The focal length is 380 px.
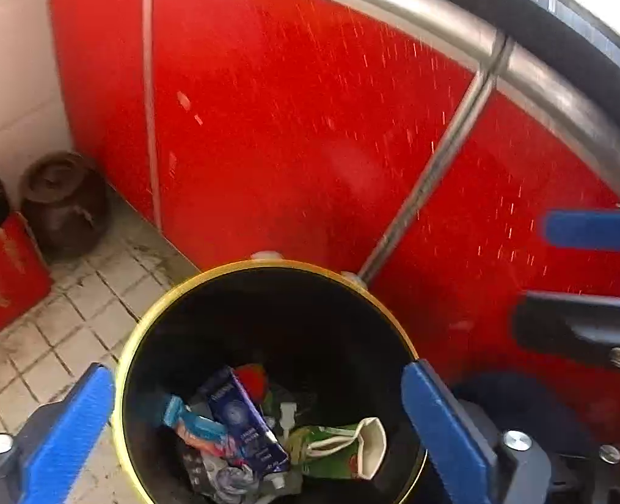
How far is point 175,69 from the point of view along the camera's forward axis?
412 millimetres

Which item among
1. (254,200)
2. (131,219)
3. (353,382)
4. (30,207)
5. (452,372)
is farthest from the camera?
(131,219)

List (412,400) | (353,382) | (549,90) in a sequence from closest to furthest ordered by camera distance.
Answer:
(412,400) → (549,90) → (353,382)

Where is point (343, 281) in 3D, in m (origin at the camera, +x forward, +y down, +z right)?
(0.323, 0.025, 0.029)

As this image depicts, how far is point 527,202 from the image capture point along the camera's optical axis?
26.0 cm

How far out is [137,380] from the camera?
25.0 cm

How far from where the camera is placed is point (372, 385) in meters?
0.35

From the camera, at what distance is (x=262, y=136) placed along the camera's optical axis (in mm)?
399

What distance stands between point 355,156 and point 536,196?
0.17 m

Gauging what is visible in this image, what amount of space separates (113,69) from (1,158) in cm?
42.4

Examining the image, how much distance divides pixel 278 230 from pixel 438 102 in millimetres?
276

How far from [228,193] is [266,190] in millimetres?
81

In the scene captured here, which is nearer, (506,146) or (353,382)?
(506,146)

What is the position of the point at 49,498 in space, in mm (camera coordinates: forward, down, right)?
(56, 57, -56)

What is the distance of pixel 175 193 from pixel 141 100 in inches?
6.70

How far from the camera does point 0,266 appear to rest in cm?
53.2

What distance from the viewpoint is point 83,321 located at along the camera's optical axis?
0.70 m

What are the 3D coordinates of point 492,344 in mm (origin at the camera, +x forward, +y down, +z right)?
(361, 95, 199)

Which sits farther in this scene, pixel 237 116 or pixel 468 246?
pixel 237 116

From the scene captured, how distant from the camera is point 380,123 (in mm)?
305

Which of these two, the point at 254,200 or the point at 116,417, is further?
the point at 254,200

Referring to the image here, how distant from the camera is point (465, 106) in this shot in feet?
0.82

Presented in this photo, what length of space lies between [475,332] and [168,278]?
0.68 m
